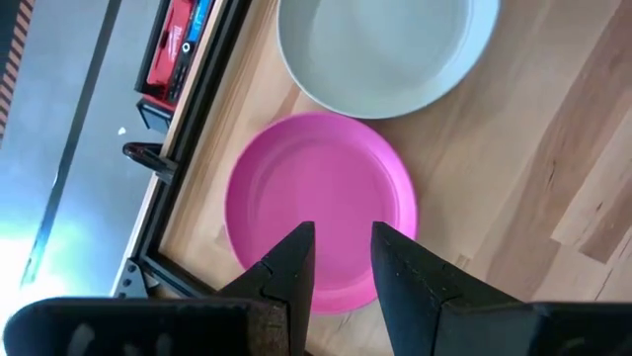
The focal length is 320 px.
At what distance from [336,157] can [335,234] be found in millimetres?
79

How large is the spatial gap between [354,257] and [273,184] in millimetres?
114

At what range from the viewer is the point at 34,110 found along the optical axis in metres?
1.693

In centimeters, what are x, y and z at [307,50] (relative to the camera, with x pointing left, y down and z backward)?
(1.1, -13.1, -32.3)

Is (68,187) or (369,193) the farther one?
(68,187)

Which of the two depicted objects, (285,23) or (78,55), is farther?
(78,55)

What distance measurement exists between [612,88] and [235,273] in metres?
0.398

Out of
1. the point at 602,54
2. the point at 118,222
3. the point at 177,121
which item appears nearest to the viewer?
the point at 602,54

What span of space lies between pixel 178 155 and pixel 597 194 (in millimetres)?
411

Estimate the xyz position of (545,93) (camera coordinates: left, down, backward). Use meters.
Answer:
(-0.195, -0.074, -0.271)

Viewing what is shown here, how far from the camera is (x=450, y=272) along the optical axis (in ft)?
0.228

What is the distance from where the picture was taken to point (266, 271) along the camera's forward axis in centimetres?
6.9

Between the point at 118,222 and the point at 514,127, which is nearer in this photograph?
the point at 514,127

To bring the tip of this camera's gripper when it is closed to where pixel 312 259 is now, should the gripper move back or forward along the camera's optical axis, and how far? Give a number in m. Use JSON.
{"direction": "back", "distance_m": 0.020}

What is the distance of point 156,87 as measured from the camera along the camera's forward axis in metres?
0.951

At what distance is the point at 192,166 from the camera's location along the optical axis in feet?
1.257

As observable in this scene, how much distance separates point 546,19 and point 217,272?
0.412 metres

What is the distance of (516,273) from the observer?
28.2cm

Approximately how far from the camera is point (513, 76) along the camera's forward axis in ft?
0.910

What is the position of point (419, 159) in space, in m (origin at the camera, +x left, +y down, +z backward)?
(-0.096, -0.020, -0.304)

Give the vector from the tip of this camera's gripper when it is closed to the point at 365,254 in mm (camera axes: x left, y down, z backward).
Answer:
(-37, 54, -208)

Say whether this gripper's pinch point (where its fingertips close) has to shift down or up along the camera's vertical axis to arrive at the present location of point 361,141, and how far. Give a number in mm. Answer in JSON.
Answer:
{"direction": "up", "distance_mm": 56}

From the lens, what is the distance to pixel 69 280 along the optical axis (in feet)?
5.508

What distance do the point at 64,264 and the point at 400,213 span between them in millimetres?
2031

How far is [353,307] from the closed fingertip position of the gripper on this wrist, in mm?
222

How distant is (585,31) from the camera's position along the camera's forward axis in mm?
261

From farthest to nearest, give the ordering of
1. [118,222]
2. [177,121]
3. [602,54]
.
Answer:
[118,222] → [177,121] → [602,54]
